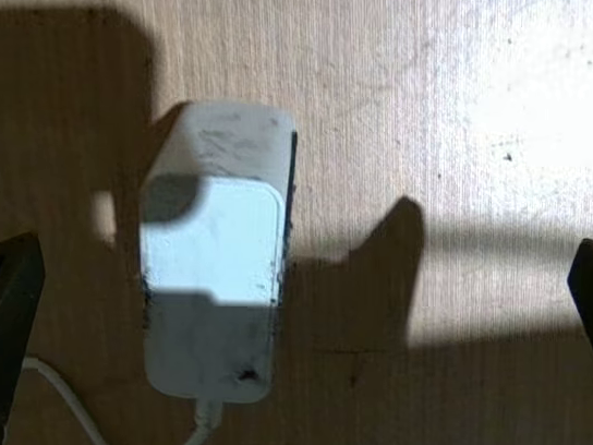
What's the distance between the point at (341, 99) and the point at (166, 430) in cm? A rough figure will do. Format: JSON

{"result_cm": 11}

Give me the range from the camera to the point at (363, 64). [cm] A rough figure will do. Format: JSON

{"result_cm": 20}

From the camera, how far is the point at (518, 156) in cm? A rough figure will do. Format: JSON

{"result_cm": 20}

Find the distance between the point at (407, 25) and the camera. [cm] A rough figure will do. Format: JSON

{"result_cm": 19}

what is distance of the point at (363, 133) to the camera
[cm] A rough figure will do. Format: JSON

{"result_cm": 20}

So how far away from us is the point at (481, 336) in this picture in cm? A rough figure will do. Format: JSON

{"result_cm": 21}

